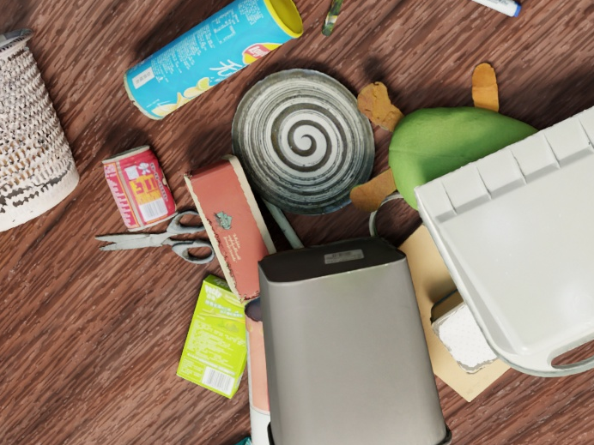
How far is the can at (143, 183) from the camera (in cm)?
98.7
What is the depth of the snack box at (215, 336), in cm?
105.8
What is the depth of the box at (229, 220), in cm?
95.7
